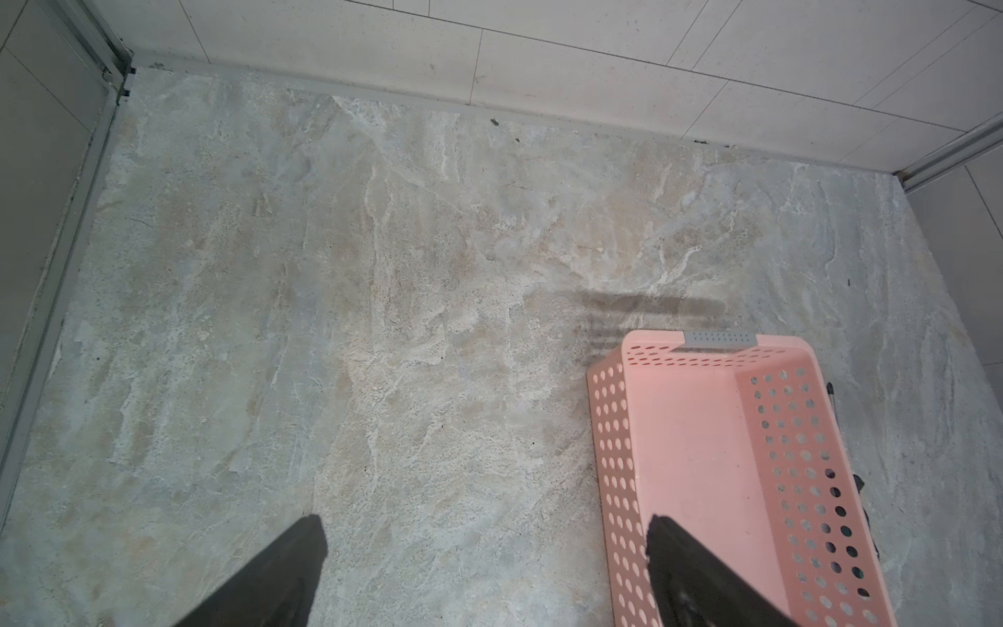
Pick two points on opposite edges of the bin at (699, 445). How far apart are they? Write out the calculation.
True span ≈ 23.4 cm
Edges: (600, 497), (850, 469)
Span in the image = √((850 − 600)² + (497 − 469)²) = 252 px
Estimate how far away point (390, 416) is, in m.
0.313
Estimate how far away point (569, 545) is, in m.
0.317
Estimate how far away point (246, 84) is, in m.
0.375
